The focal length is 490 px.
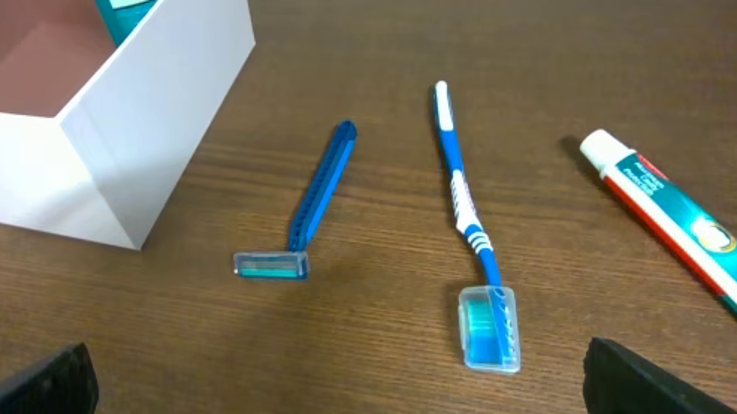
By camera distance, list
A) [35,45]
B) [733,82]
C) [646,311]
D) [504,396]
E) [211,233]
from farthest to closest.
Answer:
[35,45] → [733,82] → [211,233] → [646,311] → [504,396]

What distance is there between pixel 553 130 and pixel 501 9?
5.49 inches

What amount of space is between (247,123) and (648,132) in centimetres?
24.7

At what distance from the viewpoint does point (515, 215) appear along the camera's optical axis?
0.266 meters

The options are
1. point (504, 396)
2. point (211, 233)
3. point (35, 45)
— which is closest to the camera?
point (504, 396)

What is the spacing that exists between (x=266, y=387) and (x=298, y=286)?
0.163ft

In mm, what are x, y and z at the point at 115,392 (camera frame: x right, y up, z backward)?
(-110, -81, -203)

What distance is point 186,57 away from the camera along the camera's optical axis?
258 mm

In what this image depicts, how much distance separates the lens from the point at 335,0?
400mm

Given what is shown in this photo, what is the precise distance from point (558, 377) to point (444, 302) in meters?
0.056

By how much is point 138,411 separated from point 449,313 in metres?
0.143

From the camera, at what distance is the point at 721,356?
0.725 feet

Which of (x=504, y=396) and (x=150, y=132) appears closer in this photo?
(x=504, y=396)

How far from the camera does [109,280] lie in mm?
237

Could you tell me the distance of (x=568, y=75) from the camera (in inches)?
13.34

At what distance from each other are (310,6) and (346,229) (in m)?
0.228

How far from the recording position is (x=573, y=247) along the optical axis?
25.4 centimetres

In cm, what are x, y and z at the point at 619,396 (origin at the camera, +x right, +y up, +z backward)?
(4.3, -3.3, -8.8)

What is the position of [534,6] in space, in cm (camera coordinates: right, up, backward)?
(13.2, 16.0, -39.3)

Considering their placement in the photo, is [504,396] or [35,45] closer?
[504,396]

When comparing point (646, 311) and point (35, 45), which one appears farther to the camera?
point (35, 45)

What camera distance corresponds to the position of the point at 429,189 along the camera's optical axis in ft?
0.905

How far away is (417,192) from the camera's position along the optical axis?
0.275 m
